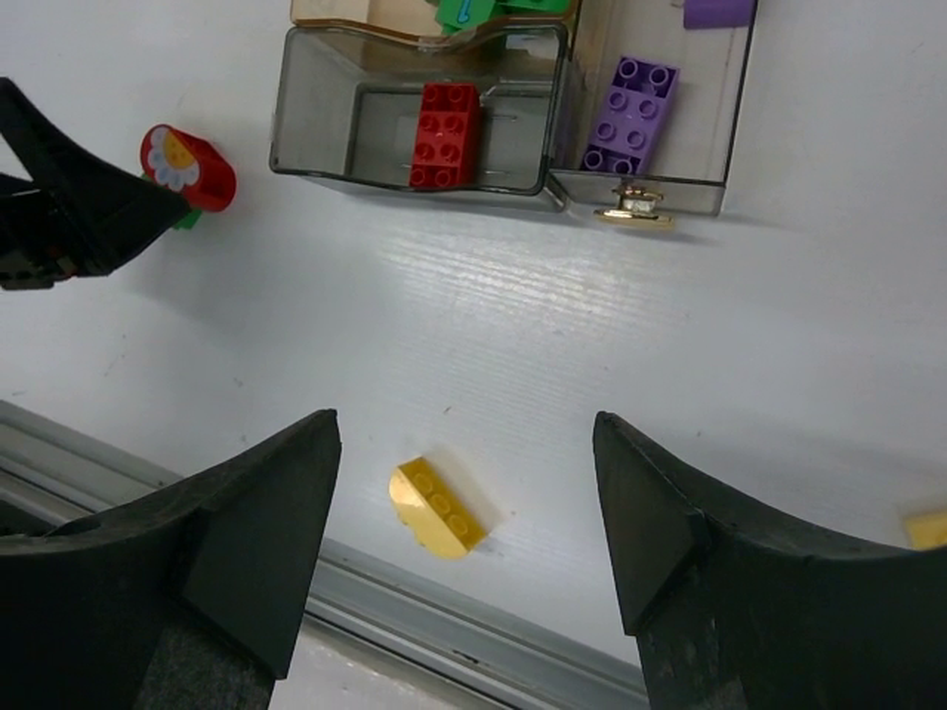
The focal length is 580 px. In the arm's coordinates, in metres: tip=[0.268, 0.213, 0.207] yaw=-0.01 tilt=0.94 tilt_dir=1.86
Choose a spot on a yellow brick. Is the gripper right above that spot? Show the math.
Yellow brick: at (429, 509)
Spot straight below the gripper: (603, 389)
Gap right in the picture: about -0.093 m
Gap up in the picture: about -0.070 m
Picture right, in the arm's axes = (cos(yaw), sin(yaw)) = (cos(-0.01), sin(-0.01)) = (1.000, -0.010)
Picture up, in the arm's axes = (-sin(yaw), cos(yaw)) = (0.010, 1.000)
Move = gap right * picture right + gap up * picture up = -0.093 * (1.000, -0.010) + (-0.070) * (0.010, 1.000) = (-0.094, -0.069) m
Goal = tip + move = (0.268, 0.213) + (-0.094, -0.069) = (0.174, 0.144) m
Length of the move = sqrt((-0.094)^2 + (-0.069)^2) = 0.117 m
Lined up (within 0.02 m)? 0.117 >= 0.02, so no
